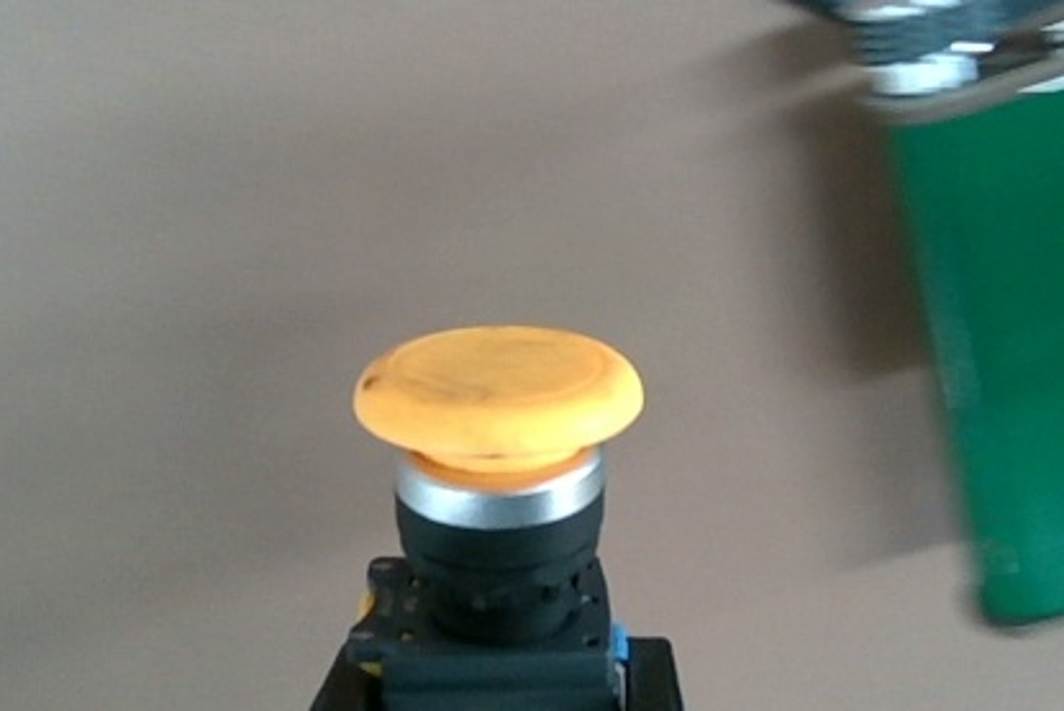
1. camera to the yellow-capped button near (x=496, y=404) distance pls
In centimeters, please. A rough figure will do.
13 cm
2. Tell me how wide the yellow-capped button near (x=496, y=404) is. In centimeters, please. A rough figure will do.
4 cm
